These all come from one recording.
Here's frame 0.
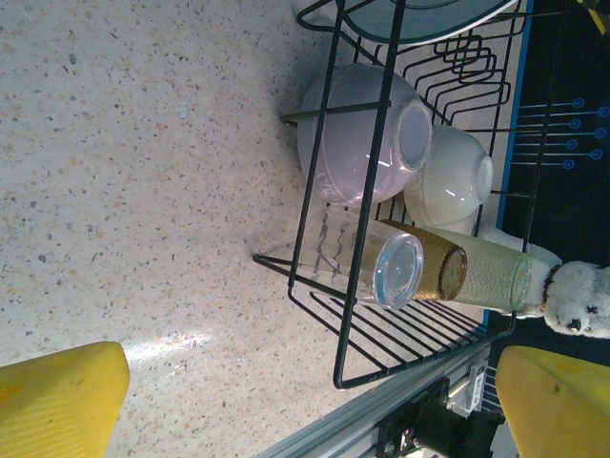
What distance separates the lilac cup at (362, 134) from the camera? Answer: ~24.2 centimeters
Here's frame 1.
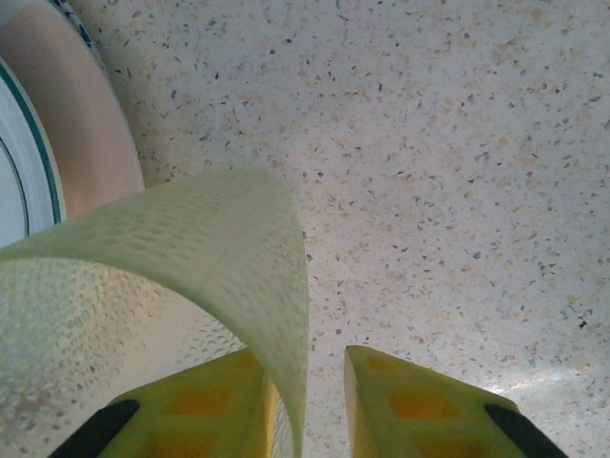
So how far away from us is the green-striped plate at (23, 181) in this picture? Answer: ~16.9 centimeters
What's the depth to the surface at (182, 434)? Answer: ~5.8 centimeters
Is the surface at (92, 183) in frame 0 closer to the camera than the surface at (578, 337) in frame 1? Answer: No
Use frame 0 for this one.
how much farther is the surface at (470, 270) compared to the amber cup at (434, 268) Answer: ~5.7 centimeters
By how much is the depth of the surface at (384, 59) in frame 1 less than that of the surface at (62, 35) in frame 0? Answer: 2.9 centimeters
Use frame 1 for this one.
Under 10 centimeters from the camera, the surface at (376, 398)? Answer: Yes
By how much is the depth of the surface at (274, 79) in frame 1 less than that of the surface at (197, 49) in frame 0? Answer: 7.0 centimeters
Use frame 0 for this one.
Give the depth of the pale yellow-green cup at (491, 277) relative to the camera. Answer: ~34.7 centimeters
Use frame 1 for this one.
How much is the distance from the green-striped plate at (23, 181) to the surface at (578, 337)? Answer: ~26.2 centimeters
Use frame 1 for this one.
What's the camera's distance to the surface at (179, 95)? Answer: ~17.7 centimeters
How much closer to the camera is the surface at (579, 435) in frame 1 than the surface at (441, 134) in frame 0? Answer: 19.2 centimeters
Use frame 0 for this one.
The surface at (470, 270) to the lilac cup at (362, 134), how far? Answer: ~19.7 centimeters
